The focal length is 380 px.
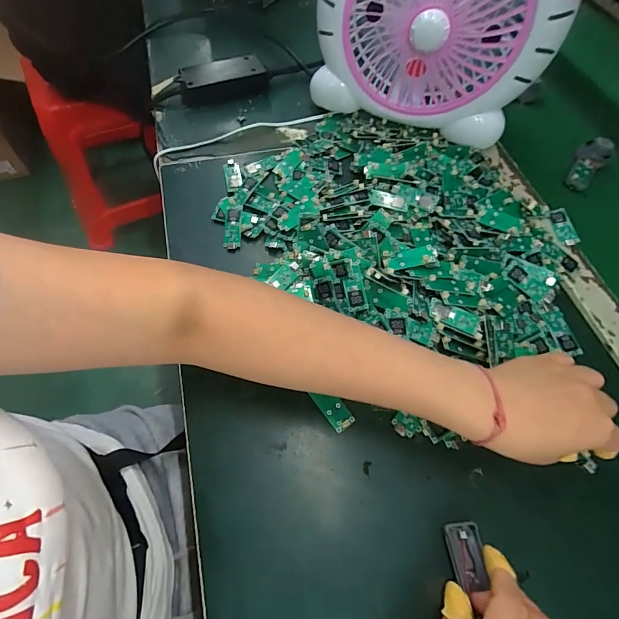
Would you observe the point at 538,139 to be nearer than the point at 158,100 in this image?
No

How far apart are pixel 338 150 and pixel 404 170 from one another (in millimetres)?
92

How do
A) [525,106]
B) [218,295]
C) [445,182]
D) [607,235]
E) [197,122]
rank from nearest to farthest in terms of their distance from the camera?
[218,295] < [445,182] < [197,122] < [525,106] < [607,235]

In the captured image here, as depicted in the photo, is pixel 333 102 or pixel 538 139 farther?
pixel 538 139

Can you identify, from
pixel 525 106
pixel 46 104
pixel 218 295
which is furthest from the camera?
pixel 46 104

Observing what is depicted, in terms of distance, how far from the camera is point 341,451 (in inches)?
12.76

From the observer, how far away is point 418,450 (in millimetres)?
329

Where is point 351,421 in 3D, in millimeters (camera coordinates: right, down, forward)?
(34, 93, 332)

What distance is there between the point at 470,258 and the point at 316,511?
0.892ft

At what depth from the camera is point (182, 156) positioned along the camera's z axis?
1.490 feet

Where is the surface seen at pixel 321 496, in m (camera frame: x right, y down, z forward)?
(0.007, 0.144, 0.310)

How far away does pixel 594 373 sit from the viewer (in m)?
0.303

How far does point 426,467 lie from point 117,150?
60.75 inches

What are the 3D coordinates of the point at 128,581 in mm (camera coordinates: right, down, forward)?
(-145, 213, 307)

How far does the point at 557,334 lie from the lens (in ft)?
1.257

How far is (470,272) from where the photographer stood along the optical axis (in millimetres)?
391

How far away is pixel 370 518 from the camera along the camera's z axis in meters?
0.307

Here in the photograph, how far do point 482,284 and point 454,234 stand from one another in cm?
5.8

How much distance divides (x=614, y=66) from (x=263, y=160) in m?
0.607

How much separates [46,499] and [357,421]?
0.227 meters

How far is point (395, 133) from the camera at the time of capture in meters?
0.485

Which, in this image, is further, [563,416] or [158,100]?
[158,100]

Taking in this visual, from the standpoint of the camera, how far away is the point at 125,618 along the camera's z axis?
29.9cm
